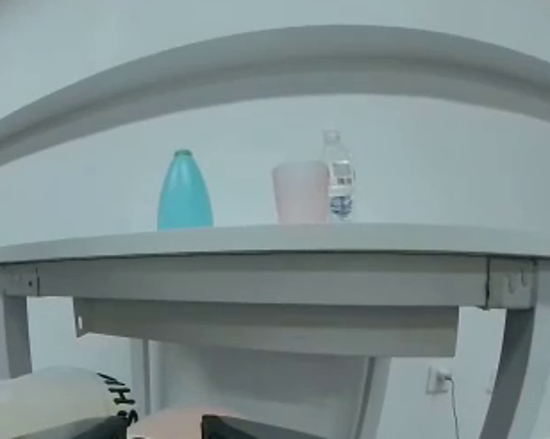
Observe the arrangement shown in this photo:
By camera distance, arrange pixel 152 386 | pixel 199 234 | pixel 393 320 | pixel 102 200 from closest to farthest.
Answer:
pixel 199 234 → pixel 393 320 → pixel 152 386 → pixel 102 200

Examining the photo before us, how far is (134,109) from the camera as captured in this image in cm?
101.6

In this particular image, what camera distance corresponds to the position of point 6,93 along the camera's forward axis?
90.5cm

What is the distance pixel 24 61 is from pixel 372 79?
5.074 feet

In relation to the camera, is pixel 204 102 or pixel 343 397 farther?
pixel 204 102

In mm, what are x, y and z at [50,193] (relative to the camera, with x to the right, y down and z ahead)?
(-975, -173, 960)

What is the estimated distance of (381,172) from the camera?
94.6cm

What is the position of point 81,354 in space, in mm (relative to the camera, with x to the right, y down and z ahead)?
(-758, 538, 808)

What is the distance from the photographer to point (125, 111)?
39.99 inches

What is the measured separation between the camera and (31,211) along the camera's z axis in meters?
0.95

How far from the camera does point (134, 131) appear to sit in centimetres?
99.6

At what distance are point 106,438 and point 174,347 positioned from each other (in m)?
0.89

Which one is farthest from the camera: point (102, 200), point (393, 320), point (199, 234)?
point (102, 200)

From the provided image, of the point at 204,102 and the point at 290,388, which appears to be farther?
the point at 204,102

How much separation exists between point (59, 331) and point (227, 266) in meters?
1.09

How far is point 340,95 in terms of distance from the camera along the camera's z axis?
1.00 metres

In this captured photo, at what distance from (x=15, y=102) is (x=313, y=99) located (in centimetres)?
130.0

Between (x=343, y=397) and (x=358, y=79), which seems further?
(x=358, y=79)

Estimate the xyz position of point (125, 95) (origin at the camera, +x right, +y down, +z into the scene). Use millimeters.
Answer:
(-579, -563, 1029)

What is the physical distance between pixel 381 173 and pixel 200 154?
1.976ft

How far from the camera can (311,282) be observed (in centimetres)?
27.4

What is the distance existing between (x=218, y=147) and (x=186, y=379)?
2.734ft

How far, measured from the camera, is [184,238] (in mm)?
254
